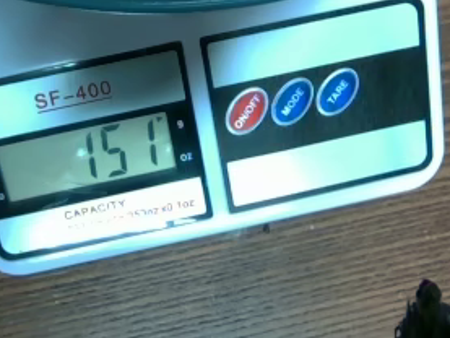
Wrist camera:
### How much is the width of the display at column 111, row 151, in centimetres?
1.8 cm

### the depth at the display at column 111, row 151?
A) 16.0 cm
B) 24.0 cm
A) 16.0 cm

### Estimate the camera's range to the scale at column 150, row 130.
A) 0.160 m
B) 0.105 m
A) 0.160 m

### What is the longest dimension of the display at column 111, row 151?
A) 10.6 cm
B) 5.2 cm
B) 5.2 cm

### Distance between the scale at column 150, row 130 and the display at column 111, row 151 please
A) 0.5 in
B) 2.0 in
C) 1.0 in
A) 0.5 in

